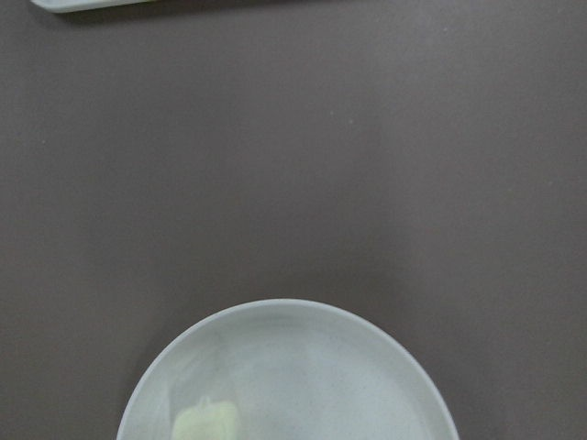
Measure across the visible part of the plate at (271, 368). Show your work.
Real span ≈ 15.9 cm
Edges: (147, 369), (423, 369)
Span in pixels = 423 − 147 = 276 px
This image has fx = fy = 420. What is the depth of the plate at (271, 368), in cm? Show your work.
Depth = focal length × real span / span in pixels = 420 × 15.9 / 276 = 24.2 cm
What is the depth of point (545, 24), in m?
0.28
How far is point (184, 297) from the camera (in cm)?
28.4
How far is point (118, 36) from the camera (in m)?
0.32
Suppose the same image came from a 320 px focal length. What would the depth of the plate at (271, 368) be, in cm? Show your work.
Depth = focal length × real span / span in pixels = 320 × 15.9 / 276 = 18.4 cm
